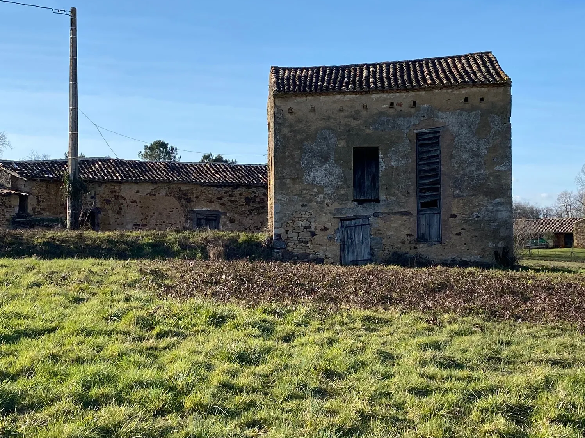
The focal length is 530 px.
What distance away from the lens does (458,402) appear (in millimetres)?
4847

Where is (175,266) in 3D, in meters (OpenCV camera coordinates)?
(-2.45, 1.00, 11.03)

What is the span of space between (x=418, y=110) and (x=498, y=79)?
93.0 inches

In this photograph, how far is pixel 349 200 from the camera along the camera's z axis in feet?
55.0

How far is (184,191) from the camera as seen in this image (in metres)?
23.0

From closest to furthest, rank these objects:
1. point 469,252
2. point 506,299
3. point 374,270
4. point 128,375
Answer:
1. point 128,375
2. point 506,299
3. point 374,270
4. point 469,252

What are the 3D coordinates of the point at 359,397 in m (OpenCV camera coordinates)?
(0.60, 1.61, 4.79)

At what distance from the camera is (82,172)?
2209 centimetres

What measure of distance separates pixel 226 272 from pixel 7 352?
5650 mm

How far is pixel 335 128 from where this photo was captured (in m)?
16.9

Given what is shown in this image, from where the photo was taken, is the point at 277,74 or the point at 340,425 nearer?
the point at 340,425

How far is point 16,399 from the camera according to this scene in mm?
4238

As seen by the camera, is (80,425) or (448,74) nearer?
(80,425)

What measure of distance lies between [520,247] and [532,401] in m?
28.7

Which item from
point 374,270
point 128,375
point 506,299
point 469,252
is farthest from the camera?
point 469,252

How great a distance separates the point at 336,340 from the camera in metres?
6.52

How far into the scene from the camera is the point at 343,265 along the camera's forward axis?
1505 centimetres

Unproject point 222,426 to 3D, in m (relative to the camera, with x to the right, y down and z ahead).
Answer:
(-0.55, 1.62, 4.06)

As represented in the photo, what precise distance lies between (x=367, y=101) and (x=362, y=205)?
10.7 ft

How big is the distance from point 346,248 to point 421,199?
274cm

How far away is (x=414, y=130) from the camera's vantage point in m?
16.7

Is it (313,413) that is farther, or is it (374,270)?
(374,270)

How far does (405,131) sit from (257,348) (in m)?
12.3
